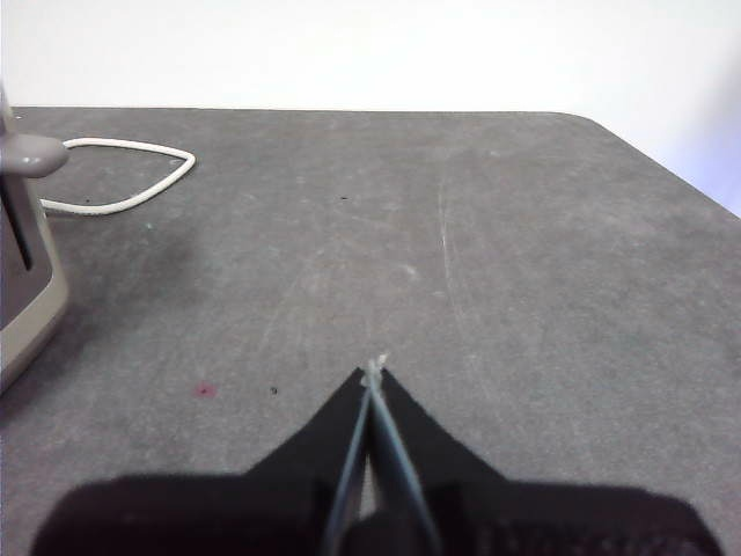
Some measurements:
**Does the button near (29, 154) lie closer than 10 centimetres to the tips of the claw? True or false?**
False

